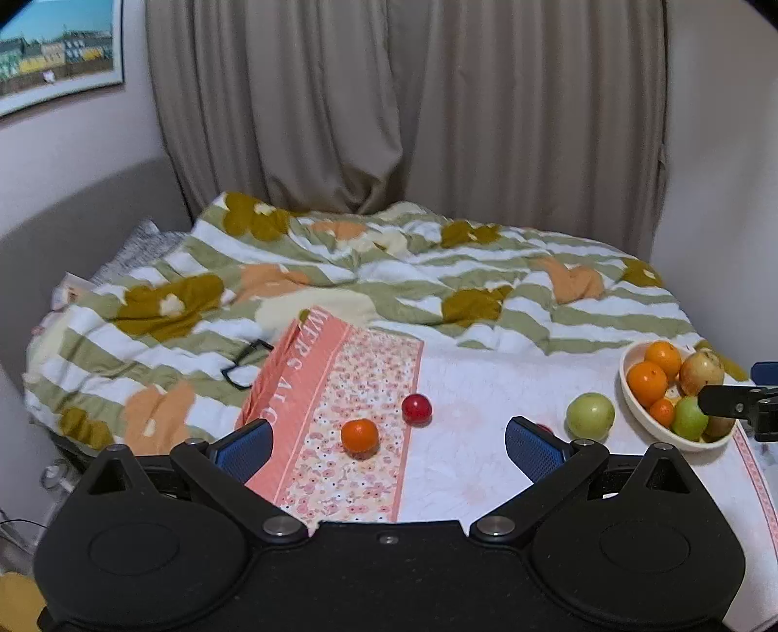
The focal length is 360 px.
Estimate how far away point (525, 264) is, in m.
1.043
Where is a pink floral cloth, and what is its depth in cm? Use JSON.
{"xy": [349, 389], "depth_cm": 42.7}
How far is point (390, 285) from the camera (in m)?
0.962
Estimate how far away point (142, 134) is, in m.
1.112
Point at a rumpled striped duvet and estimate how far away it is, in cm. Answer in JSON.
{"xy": [341, 272], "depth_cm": 101.2}
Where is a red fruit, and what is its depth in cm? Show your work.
Position in the image: (416, 408)
Edges: (416, 393), (416, 427)
Apparent size = 427 - 393 = 34 px
True size ≈ 3.6 cm
Depth = focal length · true size / apparent size = 360 · 3.6 / 34 = 38.1 cm
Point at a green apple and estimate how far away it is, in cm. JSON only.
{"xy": [590, 416], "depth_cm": 32.9}
